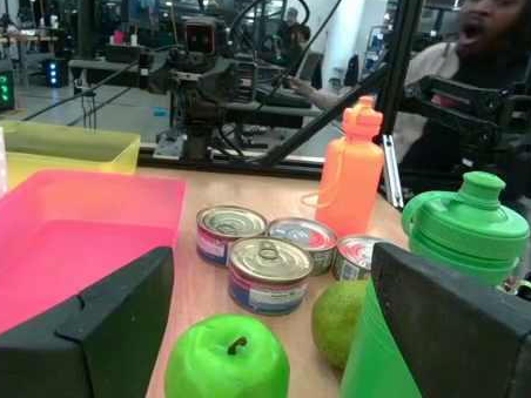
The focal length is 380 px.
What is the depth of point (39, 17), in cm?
429.2
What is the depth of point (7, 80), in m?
3.958
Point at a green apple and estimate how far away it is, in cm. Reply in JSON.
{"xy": [227, 361], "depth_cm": 21.8}
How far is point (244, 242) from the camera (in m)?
0.404
